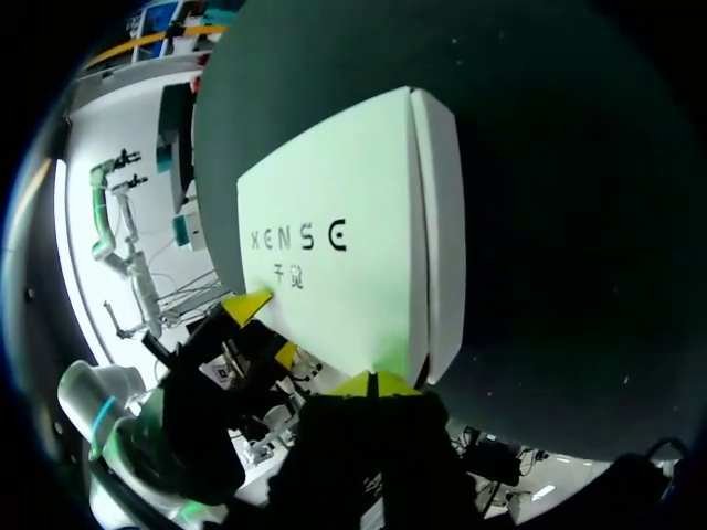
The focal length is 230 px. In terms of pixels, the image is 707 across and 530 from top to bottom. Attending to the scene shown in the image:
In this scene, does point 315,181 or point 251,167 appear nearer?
point 315,181

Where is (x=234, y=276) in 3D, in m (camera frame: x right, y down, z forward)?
(-0.289, -0.015, 0.436)

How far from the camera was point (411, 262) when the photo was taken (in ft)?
0.28

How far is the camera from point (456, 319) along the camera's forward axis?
11.8 cm

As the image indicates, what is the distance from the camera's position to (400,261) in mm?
88

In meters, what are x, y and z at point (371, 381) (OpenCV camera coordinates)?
(0.001, 0.044, 0.099)

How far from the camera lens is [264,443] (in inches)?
100.70

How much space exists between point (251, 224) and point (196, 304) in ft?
5.69

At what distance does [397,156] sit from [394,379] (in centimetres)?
9.4

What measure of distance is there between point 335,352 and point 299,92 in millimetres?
216

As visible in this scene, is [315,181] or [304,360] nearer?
[315,181]

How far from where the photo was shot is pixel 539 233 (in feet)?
0.29

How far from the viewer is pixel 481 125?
0.09 metres

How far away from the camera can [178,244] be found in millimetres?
1914

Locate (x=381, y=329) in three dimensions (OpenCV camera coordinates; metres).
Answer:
(0.005, 0.021, 0.102)

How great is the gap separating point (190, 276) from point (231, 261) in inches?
105.01

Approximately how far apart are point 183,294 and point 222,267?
5.601 feet

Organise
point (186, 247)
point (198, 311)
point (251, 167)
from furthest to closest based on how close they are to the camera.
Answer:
point (186, 247)
point (198, 311)
point (251, 167)

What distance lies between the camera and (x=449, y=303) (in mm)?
103

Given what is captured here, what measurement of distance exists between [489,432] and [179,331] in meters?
3.32

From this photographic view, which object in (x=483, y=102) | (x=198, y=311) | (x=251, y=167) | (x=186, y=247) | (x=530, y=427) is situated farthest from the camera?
(x=186, y=247)

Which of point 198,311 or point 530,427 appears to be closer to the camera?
point 530,427

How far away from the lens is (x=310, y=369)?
2307 millimetres
